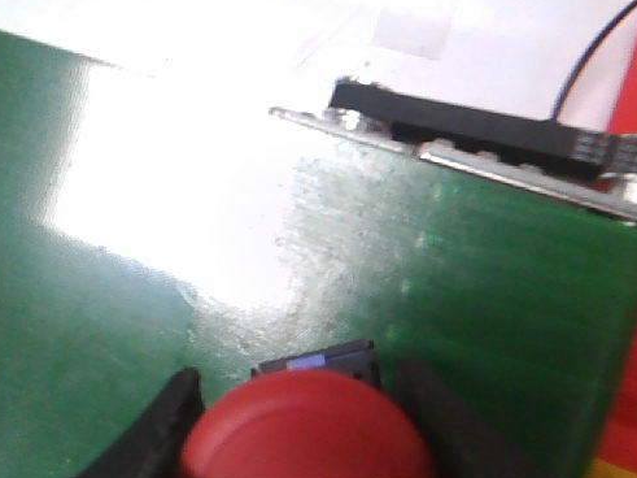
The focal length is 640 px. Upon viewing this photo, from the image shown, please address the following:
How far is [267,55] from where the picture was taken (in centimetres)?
28.2

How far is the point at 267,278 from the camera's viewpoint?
0.200m

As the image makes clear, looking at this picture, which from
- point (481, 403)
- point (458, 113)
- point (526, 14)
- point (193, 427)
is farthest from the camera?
point (526, 14)

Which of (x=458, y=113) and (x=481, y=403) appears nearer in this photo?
(x=481, y=403)

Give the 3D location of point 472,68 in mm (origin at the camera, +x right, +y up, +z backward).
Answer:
(65, 72, -273)

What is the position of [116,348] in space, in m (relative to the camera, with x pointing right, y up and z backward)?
(-0.065, -0.035, -0.202)

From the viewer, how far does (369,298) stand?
19.6 cm

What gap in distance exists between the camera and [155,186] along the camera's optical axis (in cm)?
20.6

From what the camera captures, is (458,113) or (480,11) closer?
(458,113)

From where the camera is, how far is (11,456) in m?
0.201

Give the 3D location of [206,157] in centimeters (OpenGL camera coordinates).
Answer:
(-3.6, 2.6, -20.5)

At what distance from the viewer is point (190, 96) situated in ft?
0.680

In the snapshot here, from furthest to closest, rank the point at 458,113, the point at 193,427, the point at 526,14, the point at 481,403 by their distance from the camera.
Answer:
the point at 526,14 → the point at 458,113 → the point at 481,403 → the point at 193,427

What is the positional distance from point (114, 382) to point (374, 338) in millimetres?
83

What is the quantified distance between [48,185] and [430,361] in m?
0.135

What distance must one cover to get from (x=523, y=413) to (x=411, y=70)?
0.495 feet

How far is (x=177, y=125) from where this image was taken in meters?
0.207

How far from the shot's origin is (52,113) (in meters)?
0.211

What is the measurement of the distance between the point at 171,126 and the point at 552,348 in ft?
0.445

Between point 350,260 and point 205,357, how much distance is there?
0.055m

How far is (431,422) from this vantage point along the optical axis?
91 mm

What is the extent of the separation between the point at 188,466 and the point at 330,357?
0.145 ft

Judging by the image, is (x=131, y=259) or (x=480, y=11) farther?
(x=480, y=11)
